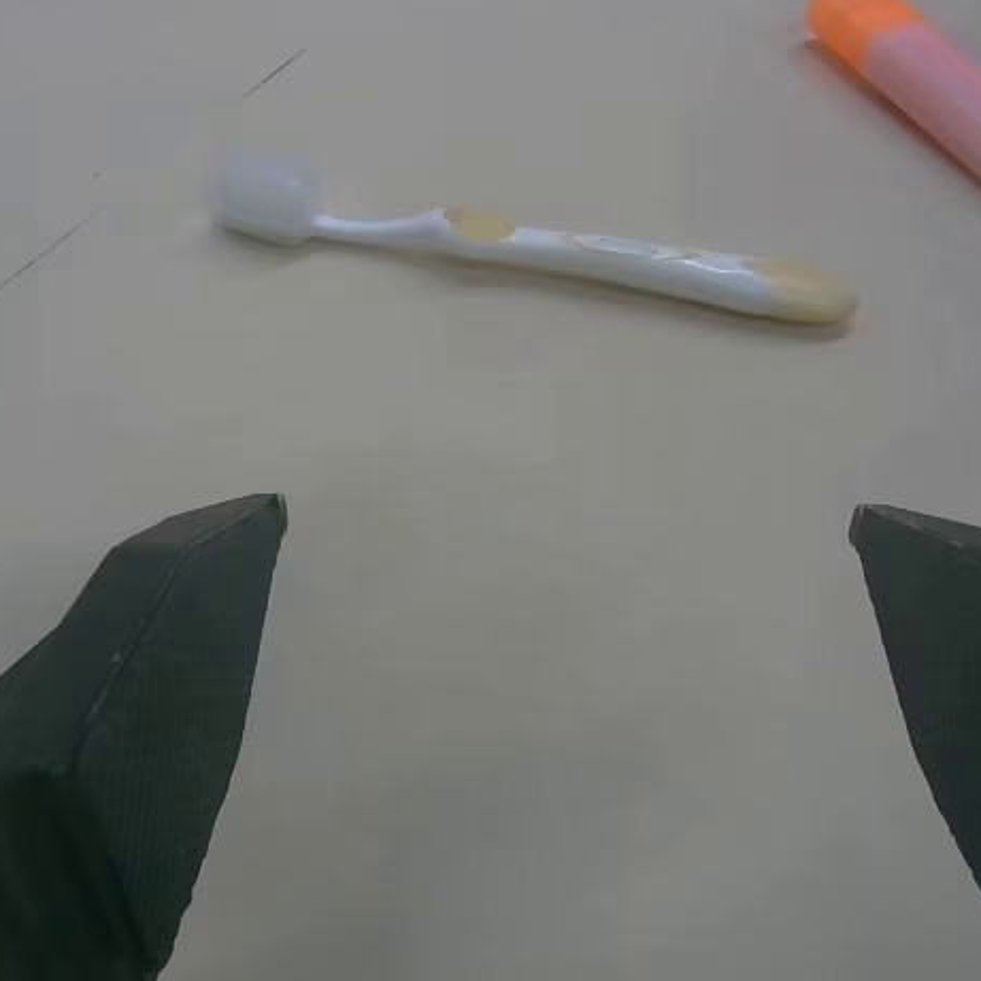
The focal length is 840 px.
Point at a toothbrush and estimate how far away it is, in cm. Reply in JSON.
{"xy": [558, 256], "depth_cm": 24.0}
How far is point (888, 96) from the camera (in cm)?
28.3
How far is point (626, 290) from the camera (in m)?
0.241
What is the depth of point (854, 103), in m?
0.285
